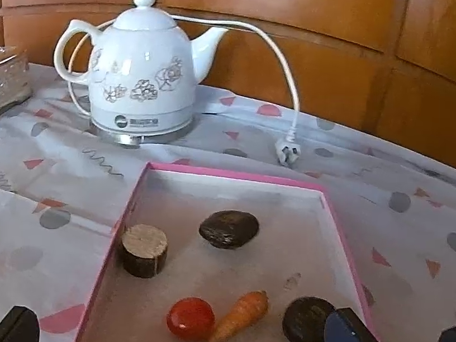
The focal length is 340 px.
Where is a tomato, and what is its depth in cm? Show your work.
Location: (191, 318)
Endpoints: (166, 319), (214, 319)
Size in the image = 214 - 166 = 48 px
Actual size ~ 3.0 cm
Distance from the camera = focal length * actual size / size in the image = 340 * 3.0 / 48 = 21.2 cm
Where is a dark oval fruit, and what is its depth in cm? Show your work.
Location: (226, 230)
Endpoints: (199, 229), (259, 229)
Size in the image = 259 - 199 = 60 px
Actual size ~ 4.9 cm
Distance from the camera = focal length * actual size / size in the image = 340 * 4.9 / 60 = 27.8 cm
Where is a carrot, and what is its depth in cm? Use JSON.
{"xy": [250, 308], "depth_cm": 21.7}
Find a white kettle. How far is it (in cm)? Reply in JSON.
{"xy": [145, 69], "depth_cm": 37.7}
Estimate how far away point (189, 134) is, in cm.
46.5
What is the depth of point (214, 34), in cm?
39.9
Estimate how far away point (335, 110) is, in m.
0.488
